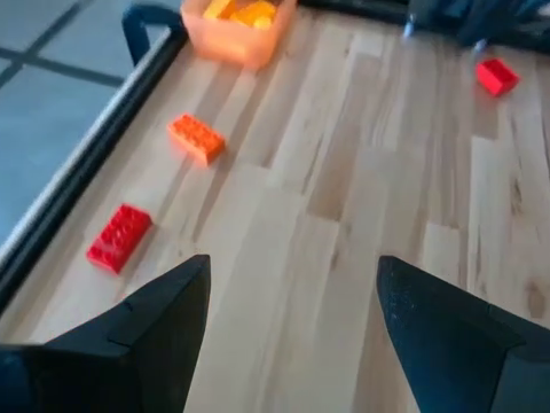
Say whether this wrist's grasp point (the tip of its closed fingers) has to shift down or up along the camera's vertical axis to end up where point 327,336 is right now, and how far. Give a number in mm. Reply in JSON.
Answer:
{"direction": "down", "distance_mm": 94}

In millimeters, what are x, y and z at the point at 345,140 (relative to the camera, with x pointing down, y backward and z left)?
(-79, -447, -84)

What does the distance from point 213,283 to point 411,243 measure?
201mm

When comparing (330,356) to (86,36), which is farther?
(86,36)

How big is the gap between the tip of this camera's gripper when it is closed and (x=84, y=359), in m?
0.072

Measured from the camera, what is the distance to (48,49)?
1.855 meters

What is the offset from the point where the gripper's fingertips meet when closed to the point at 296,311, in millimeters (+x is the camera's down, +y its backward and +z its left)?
(75, -226, -11)

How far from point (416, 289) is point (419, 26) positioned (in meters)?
0.584

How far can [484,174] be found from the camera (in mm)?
427

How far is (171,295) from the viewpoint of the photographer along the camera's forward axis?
7.7 centimetres

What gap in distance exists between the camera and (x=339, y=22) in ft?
1.881

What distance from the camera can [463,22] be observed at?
54.8cm

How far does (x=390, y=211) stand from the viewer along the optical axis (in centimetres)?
39.5

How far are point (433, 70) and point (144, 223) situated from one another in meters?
0.435

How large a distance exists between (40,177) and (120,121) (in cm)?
123.9

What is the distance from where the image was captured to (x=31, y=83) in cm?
172.1

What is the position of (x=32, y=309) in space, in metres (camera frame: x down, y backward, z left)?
(0.092, -0.326, 0.219)

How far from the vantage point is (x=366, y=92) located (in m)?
0.493

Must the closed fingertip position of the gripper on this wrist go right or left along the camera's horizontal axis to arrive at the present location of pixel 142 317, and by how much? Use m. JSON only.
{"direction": "left", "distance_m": 0.032}

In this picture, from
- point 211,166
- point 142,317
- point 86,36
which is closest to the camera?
point 142,317

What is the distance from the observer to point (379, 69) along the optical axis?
0.518 m

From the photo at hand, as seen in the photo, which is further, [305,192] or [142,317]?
[305,192]

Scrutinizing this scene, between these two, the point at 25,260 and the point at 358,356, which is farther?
the point at 25,260

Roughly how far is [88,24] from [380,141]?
210.9 centimetres

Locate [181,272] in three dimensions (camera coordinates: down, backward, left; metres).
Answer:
(0.016, -0.092, 0.023)

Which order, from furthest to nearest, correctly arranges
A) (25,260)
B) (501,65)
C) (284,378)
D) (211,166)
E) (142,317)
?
1. (501,65)
2. (211,166)
3. (25,260)
4. (284,378)
5. (142,317)

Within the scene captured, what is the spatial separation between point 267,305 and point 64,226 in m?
0.221
